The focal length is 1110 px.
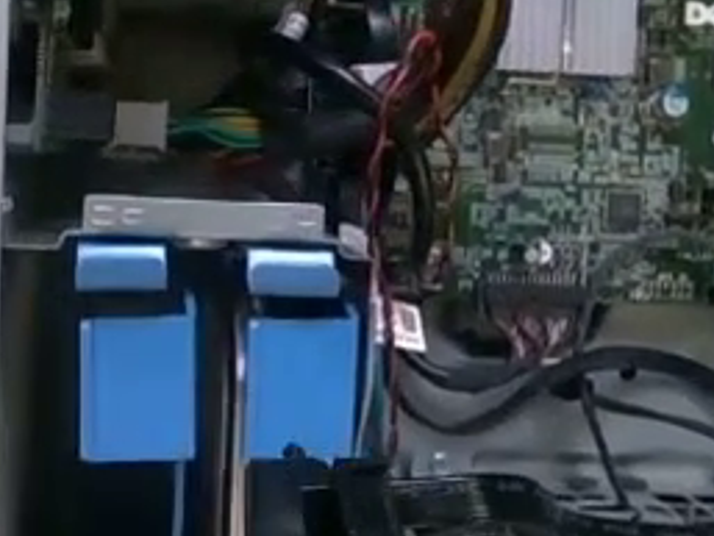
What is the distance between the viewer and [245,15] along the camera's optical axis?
0.306 m

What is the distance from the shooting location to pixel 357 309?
0.674 ft

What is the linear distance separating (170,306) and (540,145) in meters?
0.183

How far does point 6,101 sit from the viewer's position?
196mm

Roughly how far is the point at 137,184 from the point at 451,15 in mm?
93

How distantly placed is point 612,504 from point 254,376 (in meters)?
0.195

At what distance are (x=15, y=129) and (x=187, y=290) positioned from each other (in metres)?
0.044

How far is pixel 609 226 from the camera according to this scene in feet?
1.177

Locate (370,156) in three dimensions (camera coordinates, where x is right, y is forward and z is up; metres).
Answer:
(0.003, 0.281, 0.028)

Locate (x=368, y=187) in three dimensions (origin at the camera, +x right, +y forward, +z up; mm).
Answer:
(2, 285, 21)

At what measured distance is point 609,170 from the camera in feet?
1.172

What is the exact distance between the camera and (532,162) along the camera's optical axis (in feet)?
1.154

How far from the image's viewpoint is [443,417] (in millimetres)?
367

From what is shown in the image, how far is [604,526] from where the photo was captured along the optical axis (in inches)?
12.73

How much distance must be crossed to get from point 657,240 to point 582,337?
0.039 metres

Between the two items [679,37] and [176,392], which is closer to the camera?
[176,392]

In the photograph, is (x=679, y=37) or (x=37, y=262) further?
(x=679, y=37)

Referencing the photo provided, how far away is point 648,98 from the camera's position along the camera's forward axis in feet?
1.172

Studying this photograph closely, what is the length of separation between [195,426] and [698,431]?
0.753ft

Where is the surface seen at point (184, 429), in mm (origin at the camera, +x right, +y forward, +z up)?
(-31, 200, -29)
